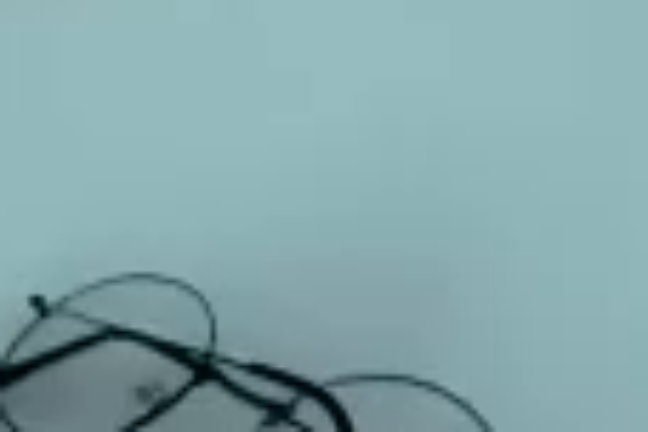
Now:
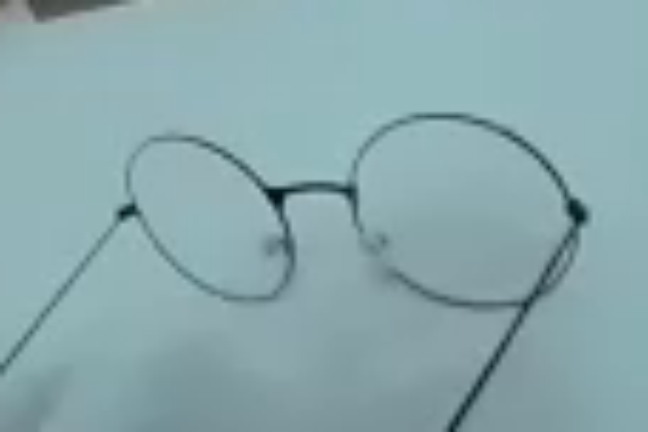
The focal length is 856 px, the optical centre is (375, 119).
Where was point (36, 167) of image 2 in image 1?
[86, 18]
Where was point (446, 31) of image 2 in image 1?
out of view
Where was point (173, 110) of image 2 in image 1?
out of view
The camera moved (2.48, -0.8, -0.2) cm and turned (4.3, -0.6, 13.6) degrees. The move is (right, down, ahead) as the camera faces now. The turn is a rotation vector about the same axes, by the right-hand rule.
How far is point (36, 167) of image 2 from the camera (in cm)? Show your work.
In image 1: (86, 18)
Lens distortion: too large to triangulate
Depth by eye ≈ 36.9 cm
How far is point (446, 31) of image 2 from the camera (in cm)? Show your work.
In image 1: out of view, so can't triangulate
Depth by eye ≈ 34.2 cm
